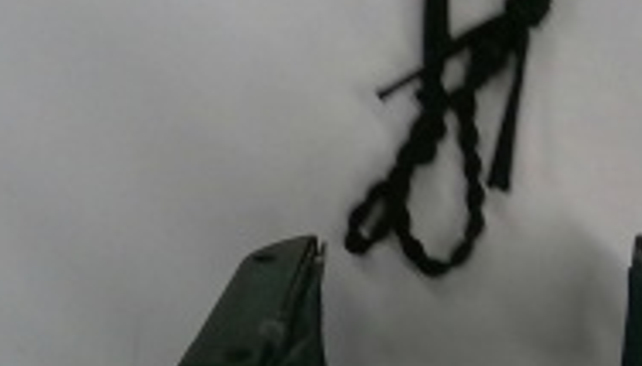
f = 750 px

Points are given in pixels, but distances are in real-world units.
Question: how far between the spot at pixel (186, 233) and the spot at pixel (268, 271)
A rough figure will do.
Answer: 0.04 meters.

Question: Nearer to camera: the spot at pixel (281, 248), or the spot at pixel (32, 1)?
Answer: The spot at pixel (281, 248).

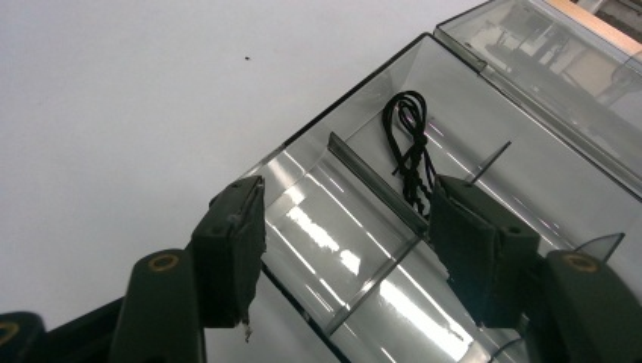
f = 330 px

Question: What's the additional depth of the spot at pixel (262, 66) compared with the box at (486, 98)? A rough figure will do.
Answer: 0.04 meters.

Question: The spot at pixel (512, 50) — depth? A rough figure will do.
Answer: 0.20 meters.

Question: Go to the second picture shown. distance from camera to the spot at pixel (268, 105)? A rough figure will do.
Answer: 0.18 meters.

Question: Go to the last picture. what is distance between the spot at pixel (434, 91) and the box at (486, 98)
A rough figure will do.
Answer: 0.03 meters.

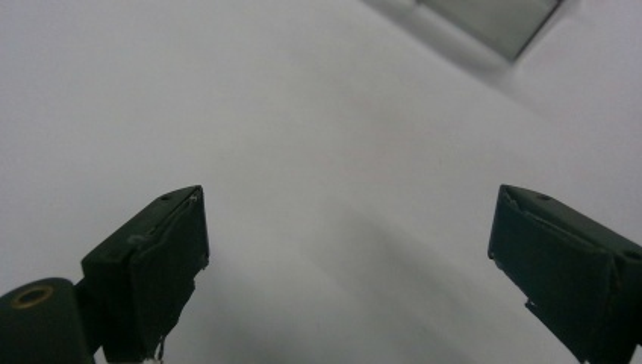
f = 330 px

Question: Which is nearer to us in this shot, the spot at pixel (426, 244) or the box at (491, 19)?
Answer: The spot at pixel (426, 244).

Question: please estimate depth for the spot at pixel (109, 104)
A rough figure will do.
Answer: 0.17 meters.

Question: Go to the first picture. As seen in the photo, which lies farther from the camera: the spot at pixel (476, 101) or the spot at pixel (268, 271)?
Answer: The spot at pixel (476, 101).

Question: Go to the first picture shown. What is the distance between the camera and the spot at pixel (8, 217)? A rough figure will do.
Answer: 0.14 meters.

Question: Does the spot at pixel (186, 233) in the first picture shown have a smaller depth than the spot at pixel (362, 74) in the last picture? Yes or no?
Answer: Yes.

